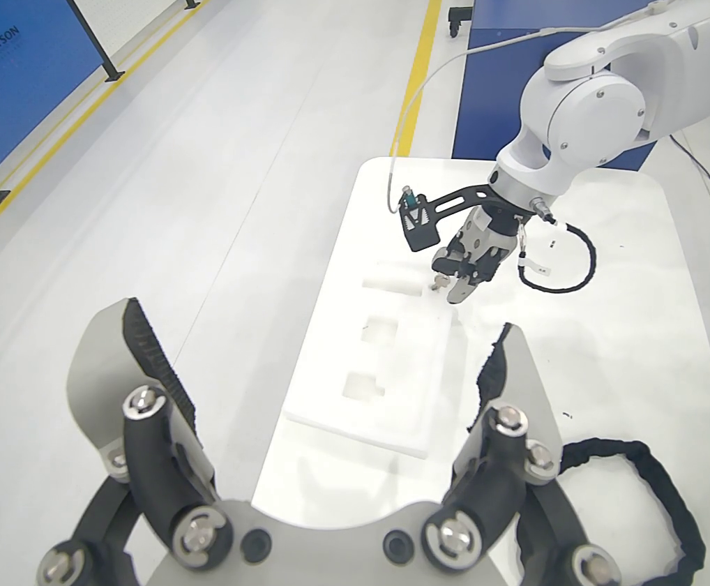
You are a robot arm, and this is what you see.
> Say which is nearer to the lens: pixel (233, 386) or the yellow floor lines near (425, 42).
pixel (233, 386)
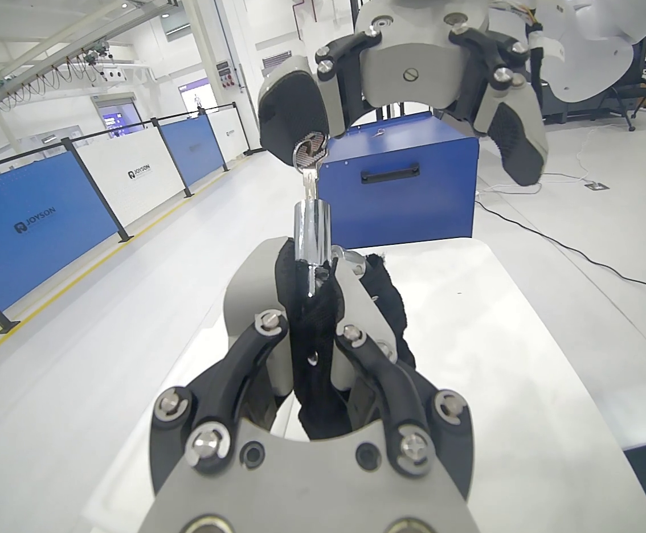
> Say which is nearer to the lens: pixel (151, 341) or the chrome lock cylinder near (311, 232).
the chrome lock cylinder near (311, 232)
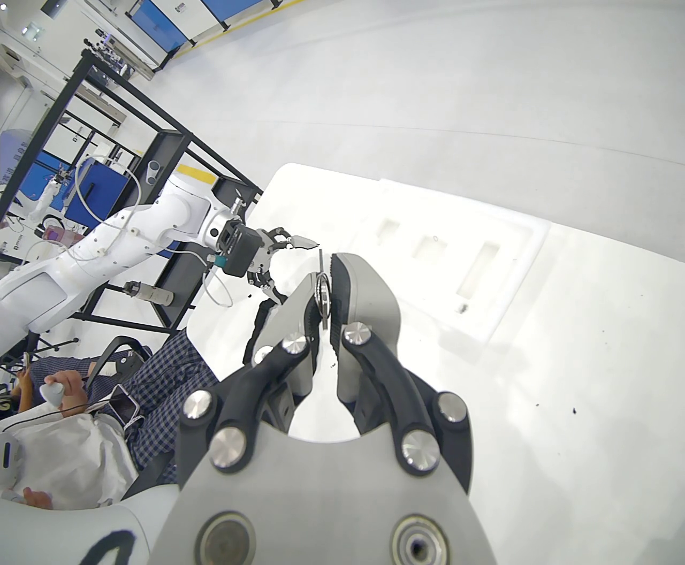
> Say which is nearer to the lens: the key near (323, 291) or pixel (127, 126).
the key near (323, 291)
